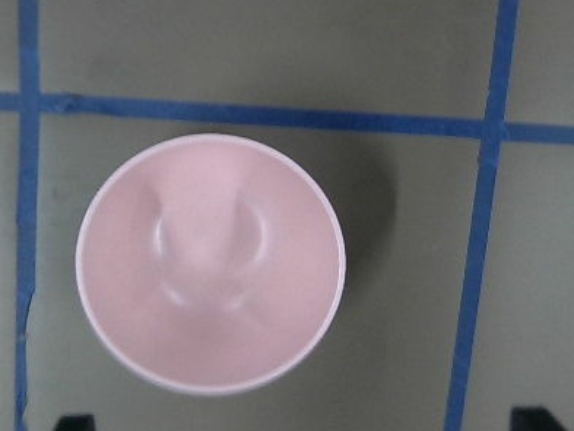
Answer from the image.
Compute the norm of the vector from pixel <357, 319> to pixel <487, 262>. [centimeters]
6.4 cm
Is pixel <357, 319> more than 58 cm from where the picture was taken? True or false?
false
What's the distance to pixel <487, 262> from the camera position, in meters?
0.316 m
